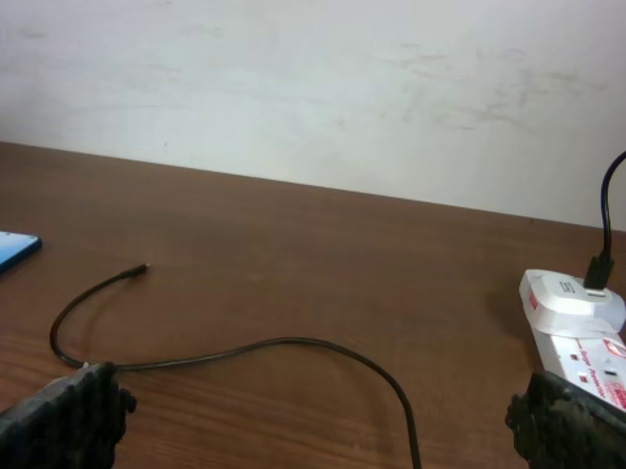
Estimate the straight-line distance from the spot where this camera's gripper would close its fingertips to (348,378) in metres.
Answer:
0.24

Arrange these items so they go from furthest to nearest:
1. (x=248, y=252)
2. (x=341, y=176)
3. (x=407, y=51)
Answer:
(x=341, y=176)
(x=407, y=51)
(x=248, y=252)

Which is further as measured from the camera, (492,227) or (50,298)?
(492,227)

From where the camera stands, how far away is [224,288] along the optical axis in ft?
1.34

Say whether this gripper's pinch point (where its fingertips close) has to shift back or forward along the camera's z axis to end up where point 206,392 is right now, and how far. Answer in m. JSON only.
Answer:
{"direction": "forward", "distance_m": 0.207}

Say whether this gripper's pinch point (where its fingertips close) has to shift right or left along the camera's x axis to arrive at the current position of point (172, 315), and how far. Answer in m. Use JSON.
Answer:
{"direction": "left", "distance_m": 0.124}

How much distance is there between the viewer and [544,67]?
510 millimetres

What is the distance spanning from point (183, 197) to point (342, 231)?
224mm

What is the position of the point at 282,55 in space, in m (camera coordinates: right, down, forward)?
(-0.041, -0.241, 0.567)

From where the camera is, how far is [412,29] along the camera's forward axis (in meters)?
0.52

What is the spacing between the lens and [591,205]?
577 millimetres

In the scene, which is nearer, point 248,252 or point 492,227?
point 248,252

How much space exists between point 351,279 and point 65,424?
1.208 feet

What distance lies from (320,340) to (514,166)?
1.298 feet

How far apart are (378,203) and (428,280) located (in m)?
0.19

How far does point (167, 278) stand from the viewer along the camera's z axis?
16.46 inches

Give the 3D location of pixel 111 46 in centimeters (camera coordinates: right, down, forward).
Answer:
(-28.7, -26.9, 60.7)

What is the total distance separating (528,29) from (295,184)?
36.5cm

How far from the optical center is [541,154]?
1.833ft

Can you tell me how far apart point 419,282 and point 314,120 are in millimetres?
287

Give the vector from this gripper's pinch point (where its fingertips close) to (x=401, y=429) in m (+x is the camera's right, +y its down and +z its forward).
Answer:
(0.057, 0.097, 0.188)

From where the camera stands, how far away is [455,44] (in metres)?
0.52

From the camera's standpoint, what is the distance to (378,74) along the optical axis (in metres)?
0.55

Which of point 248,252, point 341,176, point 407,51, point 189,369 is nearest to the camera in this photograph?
point 189,369

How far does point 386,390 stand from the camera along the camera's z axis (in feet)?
1.02

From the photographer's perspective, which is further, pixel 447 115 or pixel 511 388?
pixel 447 115

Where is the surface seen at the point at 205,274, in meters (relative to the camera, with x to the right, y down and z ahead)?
(-0.107, 0.040, 0.426)
